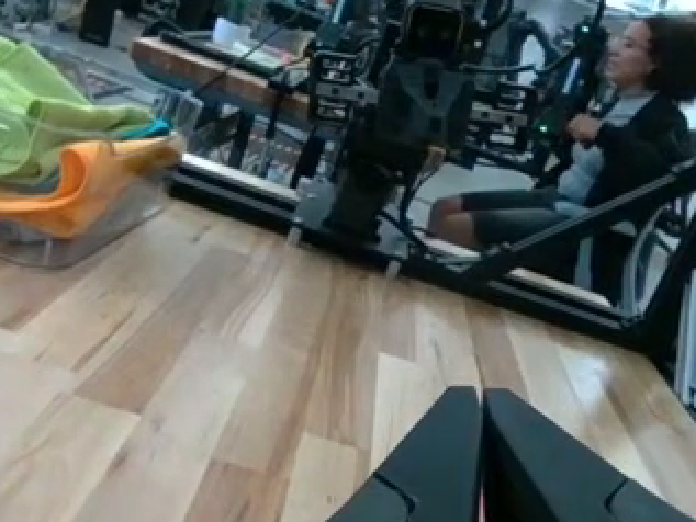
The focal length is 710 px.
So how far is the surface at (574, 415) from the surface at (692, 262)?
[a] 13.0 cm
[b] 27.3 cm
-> b
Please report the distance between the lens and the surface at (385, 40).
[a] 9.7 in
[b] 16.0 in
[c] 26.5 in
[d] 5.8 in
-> c
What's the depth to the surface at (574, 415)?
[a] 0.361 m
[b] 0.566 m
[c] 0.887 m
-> b
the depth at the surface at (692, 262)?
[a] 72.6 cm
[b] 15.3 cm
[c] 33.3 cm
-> a
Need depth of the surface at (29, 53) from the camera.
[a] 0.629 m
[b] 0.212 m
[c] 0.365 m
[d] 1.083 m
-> a
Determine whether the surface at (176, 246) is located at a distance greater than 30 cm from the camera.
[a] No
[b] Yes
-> b
